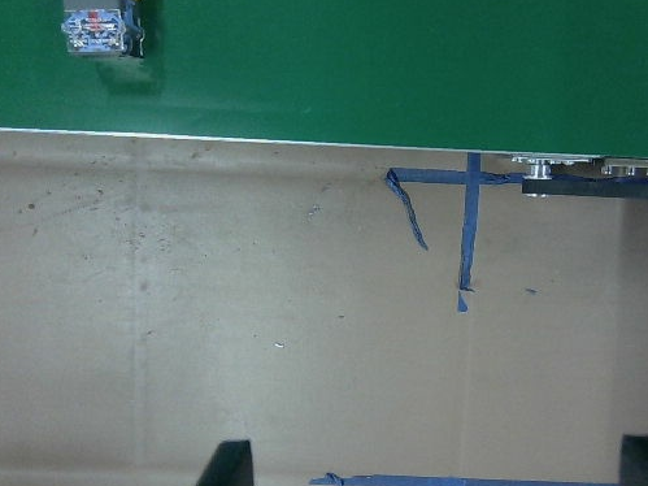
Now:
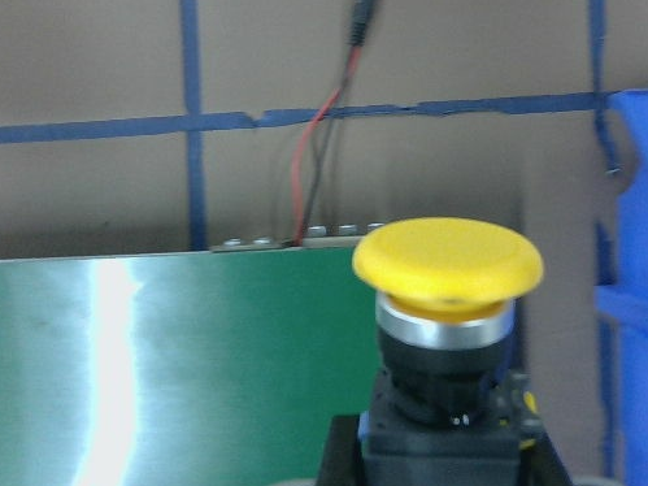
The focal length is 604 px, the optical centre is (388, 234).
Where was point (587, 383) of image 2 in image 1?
out of view
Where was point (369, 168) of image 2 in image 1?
out of view
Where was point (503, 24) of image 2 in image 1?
out of view
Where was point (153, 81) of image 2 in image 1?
out of view
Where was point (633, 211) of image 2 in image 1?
out of view
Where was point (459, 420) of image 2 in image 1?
moved
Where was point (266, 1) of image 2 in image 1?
out of view
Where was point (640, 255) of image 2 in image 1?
out of view
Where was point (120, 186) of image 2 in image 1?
out of view
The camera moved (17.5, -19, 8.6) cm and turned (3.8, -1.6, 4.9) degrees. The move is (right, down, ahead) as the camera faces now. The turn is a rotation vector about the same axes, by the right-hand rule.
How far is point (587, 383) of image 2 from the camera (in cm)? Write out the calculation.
Same point in image 1: out of view, so can't triangulate
Depth: about 35.8 cm
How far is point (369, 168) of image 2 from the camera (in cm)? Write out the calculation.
Same point in image 1: out of view, so can't triangulate
Depth: about 35.5 cm
